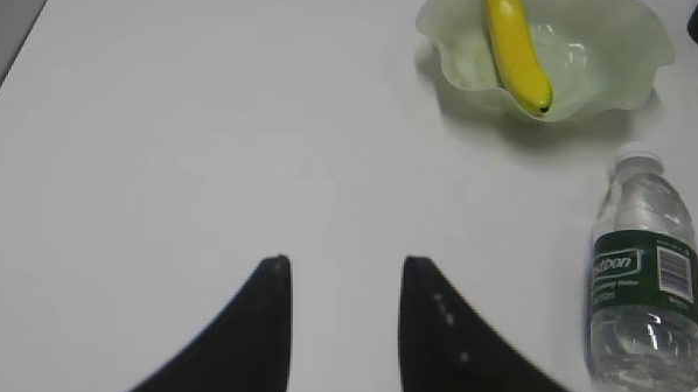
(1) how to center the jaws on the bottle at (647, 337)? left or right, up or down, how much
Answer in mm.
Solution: 166 right, then 133 down
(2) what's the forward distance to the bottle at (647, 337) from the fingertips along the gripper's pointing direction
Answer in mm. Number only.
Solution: 156
